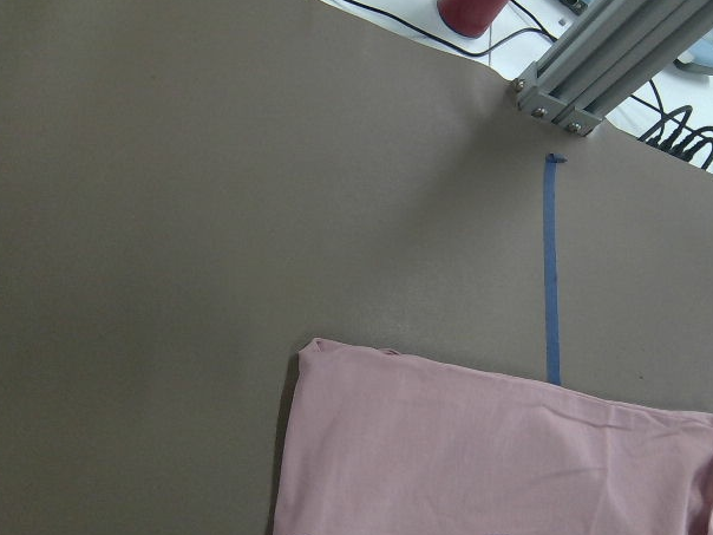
- please estimate depth for the spot at column 78, row 436
- 23.5 centimeters.
- Estimate the true distance between the spot at column 401, row 506 and the spot at column 632, row 154.
- 34.6 centimeters.
- How far are the spot at column 309, row 352 and the spot at column 168, row 494 from each other?
- 9.2 centimeters.
- I'm wondering how far the spot at column 78, row 436 is from the spot at column 119, row 351.
- 4.0 centimeters.
- Estimate how far from the lens the spot at column 632, row 154 is.
- 45.2 centimeters.
- I need the depth offset of the spot at column 707, row 78 relative to the spot at column 309, row 352, please.
- 45.5 centimeters.
